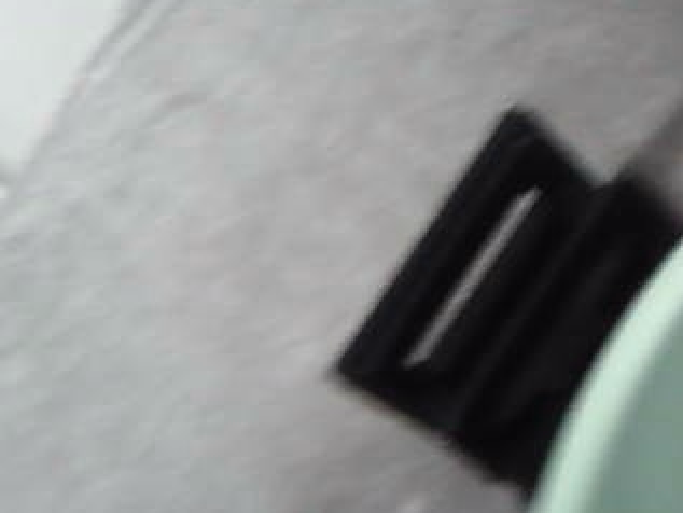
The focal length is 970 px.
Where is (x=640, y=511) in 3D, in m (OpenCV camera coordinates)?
(0.055, 0.047, 0.175)

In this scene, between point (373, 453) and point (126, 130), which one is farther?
point (126, 130)

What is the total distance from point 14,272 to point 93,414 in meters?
0.174

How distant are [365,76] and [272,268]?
0.116m

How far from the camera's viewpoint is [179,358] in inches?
21.15

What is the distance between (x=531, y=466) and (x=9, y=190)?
1.744 ft

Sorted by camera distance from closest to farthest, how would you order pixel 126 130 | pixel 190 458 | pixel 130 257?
pixel 190 458 < pixel 130 257 < pixel 126 130

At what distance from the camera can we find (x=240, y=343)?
1.676ft

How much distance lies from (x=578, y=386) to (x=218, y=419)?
219 mm

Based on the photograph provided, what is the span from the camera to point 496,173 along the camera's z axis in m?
0.344

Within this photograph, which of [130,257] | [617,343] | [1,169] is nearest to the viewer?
[617,343]

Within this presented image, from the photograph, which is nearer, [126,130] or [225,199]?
[225,199]

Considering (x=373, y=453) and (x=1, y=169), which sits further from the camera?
(x=1, y=169)

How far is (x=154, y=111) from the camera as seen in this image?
661 millimetres

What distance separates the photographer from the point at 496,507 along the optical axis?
0.376 metres

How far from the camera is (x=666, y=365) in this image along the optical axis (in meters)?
0.162

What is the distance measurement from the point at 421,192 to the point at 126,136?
274mm

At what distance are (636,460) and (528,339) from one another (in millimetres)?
160

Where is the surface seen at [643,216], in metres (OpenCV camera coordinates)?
(0.100, -0.013, 0.324)

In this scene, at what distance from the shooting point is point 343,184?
0.513 metres

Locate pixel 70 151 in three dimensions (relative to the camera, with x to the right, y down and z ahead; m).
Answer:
(-0.196, -0.075, 0.713)

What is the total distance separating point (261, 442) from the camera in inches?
18.57

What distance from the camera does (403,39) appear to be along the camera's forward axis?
1.741 ft
